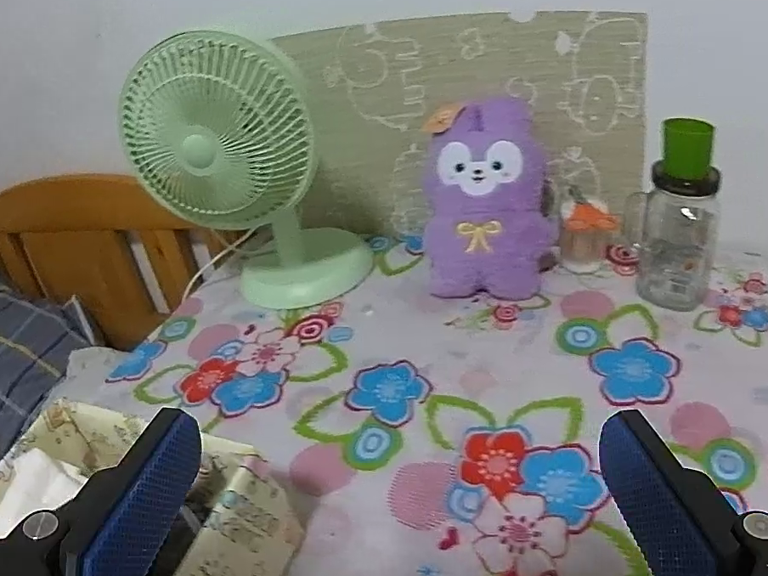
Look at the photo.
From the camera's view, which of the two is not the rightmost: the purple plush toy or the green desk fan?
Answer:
the green desk fan
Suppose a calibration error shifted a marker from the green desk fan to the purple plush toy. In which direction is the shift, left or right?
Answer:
right
